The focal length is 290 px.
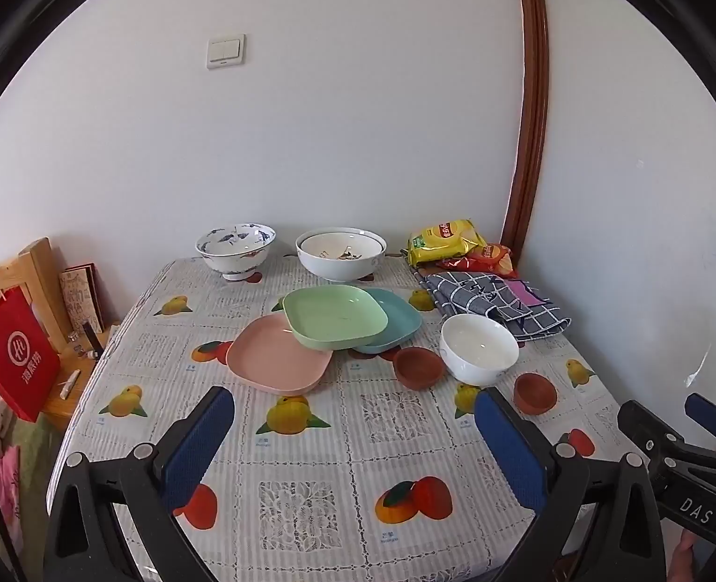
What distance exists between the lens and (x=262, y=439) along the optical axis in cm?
28.4

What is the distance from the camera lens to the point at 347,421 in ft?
1.055

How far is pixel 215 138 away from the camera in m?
0.550

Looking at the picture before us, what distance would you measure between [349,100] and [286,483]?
0.720 metres

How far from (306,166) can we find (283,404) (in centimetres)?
53.0

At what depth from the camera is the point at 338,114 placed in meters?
0.580

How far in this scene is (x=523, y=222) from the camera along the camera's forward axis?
0.746 meters

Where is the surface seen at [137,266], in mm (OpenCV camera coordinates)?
(-623, -80, 640)

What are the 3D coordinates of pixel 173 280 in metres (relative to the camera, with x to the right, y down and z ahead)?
(-0.422, -0.030, 0.564)

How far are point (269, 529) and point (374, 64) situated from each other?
0.835 metres

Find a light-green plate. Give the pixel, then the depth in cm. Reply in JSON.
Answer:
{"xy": [336, 315], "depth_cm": 45.0}

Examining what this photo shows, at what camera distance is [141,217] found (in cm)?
58.7

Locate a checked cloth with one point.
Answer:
(494,300)

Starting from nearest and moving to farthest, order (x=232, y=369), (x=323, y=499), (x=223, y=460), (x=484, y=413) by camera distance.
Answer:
(x=484, y=413)
(x=323, y=499)
(x=223, y=460)
(x=232, y=369)

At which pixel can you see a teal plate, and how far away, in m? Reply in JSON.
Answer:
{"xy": [395, 321], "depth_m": 0.485}

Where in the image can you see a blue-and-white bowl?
(235, 251)

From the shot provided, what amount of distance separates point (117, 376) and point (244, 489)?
281 millimetres

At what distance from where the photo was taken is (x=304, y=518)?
0.210m

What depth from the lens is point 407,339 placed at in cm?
43.0

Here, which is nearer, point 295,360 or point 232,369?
point 232,369

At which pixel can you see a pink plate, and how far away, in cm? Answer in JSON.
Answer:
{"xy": [277, 353], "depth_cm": 39.9}

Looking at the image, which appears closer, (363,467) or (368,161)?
(363,467)

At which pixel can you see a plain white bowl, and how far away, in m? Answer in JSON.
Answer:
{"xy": [479, 348], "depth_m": 0.408}
